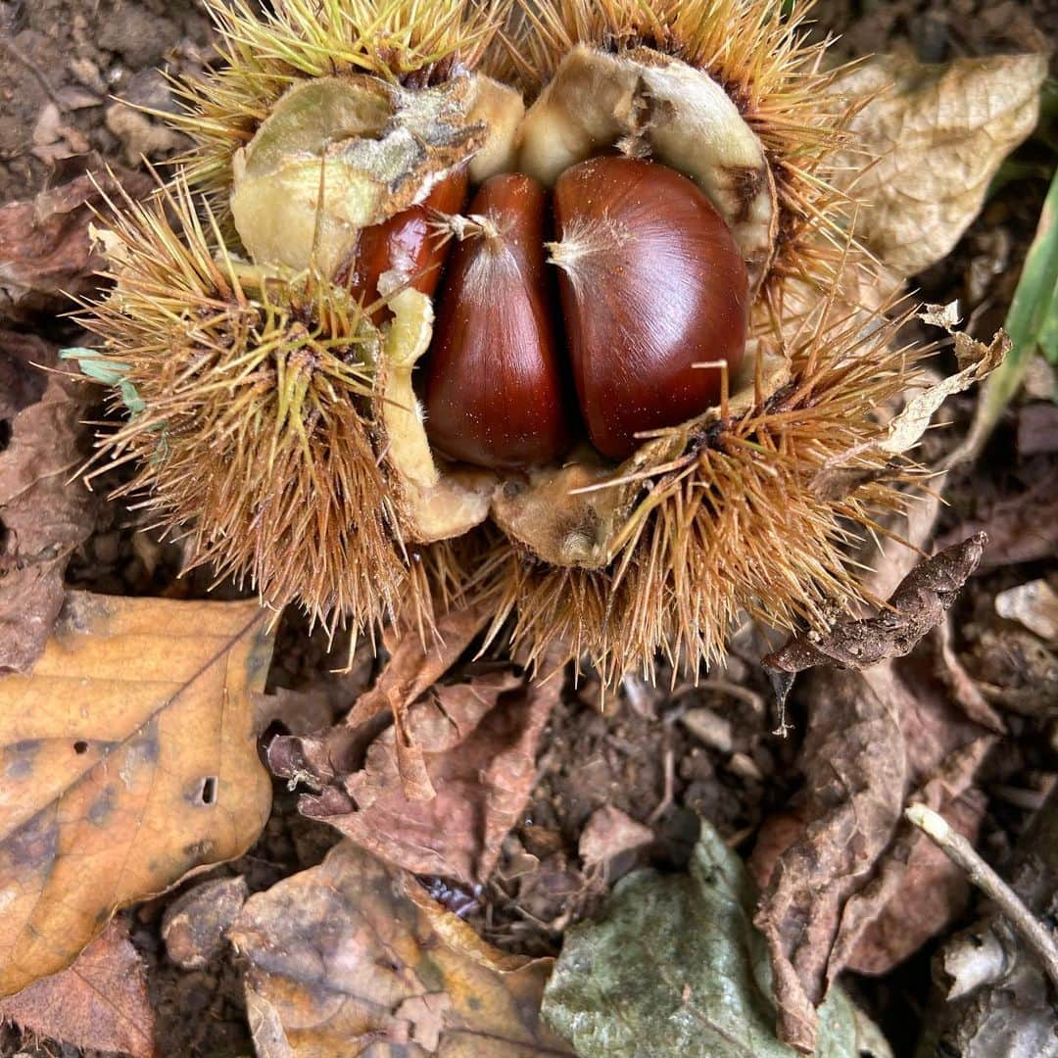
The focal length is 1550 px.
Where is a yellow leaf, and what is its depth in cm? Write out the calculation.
Position in the image: (931, 146)
Endpoints: (868, 248), (996, 55)
Span in the image = √((996 − 868)² + (248 − 55)²) = 232 px
Physical span ≈ 2.9 cm
Depth = focal length × physical span ÷ span in the image = 1550 × 2.9 ÷ 232 = 19.4 cm
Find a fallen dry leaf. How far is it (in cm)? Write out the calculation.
Position in the image: (863, 833)
Endpoints: (796, 1045), (917, 661)
Span in the image = √((917 − 796)² + (1045 − 661)²) = 403 px
Physical span ≈ 4.8 cm
Depth = focal length × physical span ÷ span in the image = 1550 × 4.8 ÷ 403 = 18.5 cm
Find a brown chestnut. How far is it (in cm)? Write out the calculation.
Position in the image: (645, 296)
Endpoints: (632, 159), (657, 427)
Span in the image = √((657 − 632)² + (427 − 159)²) = 269 px
Physical span ≈ 2.6 cm
Depth = focal length × physical span ÷ span in the image = 1550 × 2.6 ÷ 269 = 15.0 cm
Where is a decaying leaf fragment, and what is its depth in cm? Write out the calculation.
Position in the image: (430, 768)
Endpoints: (301, 808), (540, 735)
Span in the image = √((540 − 301)² + (808 − 735)²) = 250 px
Physical span ≈ 3.0 cm
Depth = focal length × physical span ÷ span in the image = 1550 × 3.0 ÷ 250 = 18.6 cm
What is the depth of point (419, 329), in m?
0.149
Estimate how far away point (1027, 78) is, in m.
0.190
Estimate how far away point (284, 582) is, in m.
0.160
